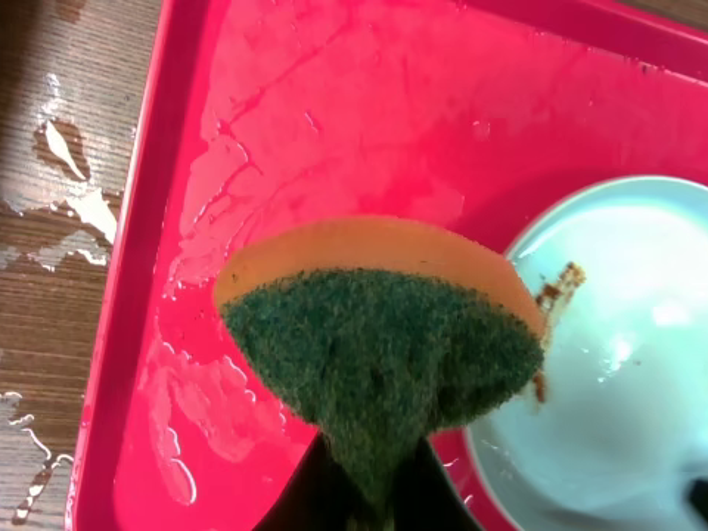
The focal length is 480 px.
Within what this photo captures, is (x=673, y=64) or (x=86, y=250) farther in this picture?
(x=673, y=64)

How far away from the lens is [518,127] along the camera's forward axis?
223mm

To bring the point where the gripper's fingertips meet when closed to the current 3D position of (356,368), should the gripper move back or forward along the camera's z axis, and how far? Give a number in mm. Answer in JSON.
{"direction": "back", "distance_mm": 21}

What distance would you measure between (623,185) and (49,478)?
282 millimetres

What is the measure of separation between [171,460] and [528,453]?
16.5cm

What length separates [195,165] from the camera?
20.4 centimetres

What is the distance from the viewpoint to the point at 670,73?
0.765 ft

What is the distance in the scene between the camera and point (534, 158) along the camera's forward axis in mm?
225

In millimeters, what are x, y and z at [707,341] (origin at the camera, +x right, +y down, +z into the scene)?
(183, 39, 239)

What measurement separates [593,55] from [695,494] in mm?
223

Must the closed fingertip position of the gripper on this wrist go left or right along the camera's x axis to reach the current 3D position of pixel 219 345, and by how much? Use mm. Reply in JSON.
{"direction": "left", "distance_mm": 61}

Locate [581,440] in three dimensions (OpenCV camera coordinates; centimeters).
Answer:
(11.4, 8.7, 23.2)

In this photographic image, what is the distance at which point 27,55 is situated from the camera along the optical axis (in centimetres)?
19.5

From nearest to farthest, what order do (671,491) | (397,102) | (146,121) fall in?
(146,121), (397,102), (671,491)

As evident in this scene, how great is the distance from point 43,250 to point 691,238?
0.295m

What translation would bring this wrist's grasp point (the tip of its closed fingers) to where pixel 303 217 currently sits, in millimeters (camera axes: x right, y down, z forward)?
(-25, -55, 115)

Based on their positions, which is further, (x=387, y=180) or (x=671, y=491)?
(x=671, y=491)

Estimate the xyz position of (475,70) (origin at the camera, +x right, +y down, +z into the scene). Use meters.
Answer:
(0.056, -0.090, 0.219)

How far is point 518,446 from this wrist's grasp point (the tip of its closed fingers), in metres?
0.162

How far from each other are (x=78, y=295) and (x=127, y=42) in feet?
0.350

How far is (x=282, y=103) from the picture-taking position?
208mm

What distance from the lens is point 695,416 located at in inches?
9.48

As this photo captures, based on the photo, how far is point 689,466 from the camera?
0.241m

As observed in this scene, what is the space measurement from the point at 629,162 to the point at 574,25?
0.234 feet

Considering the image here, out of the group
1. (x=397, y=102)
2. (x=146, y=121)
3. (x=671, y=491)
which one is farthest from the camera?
(x=671, y=491)

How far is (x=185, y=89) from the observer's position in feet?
0.656
